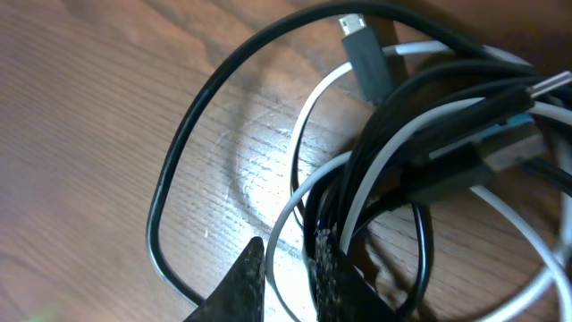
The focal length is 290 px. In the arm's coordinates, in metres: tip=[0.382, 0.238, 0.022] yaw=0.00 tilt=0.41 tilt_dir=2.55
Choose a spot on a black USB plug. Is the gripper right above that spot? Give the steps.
Black USB plug: at (362, 43)
Spot straight below the gripper: (305, 232)
Error right in the picture: about 0.019 m
Error up in the picture: about 0.070 m
Picture right, in the arm's axes = (cos(yaw), sin(yaw)) = (cos(0.00), sin(0.00)) = (1.000, 0.000)
Picture up, in the arm's axes = (-sin(yaw), cos(yaw)) = (0.000, 1.000)
Move = error right * picture right + error up * picture up = 0.019 * (1.000, 0.000) + 0.070 * (0.000, 1.000) = (0.019, 0.070) m
New position = tip + move = (0.382, 0.238) + (0.019, 0.070) = (0.401, 0.308) m
Distance to move = sqrt(0.019^2 + 0.070^2) = 0.073 m
Lined up (within 0.02 m)? 0.073 >= 0.02, so no
